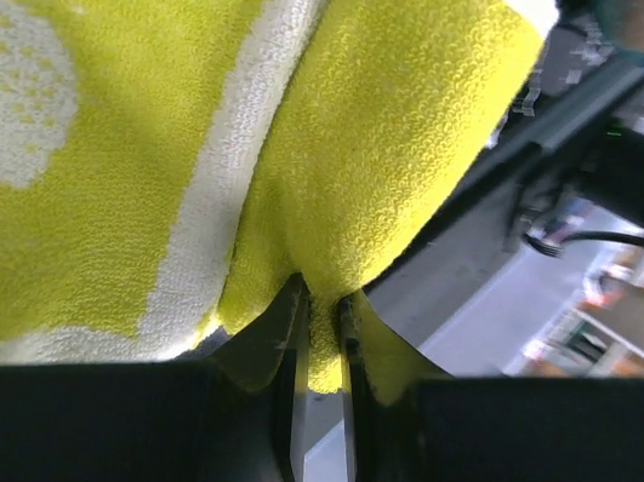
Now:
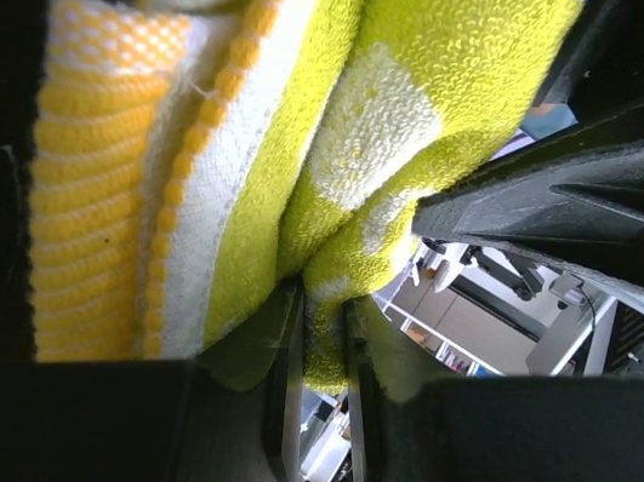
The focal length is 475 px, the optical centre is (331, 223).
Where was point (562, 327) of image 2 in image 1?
out of view
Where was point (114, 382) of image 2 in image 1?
on the gripper
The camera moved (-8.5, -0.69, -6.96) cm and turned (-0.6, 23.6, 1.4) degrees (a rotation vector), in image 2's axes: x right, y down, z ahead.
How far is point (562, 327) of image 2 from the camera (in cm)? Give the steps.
In image 1: out of view, so can't triangulate
Estimated depth ≈ 101.6 cm
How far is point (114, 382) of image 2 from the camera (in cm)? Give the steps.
In image 1: it moves with the camera, so can't triangulate
Estimated depth ≈ 3.3 cm
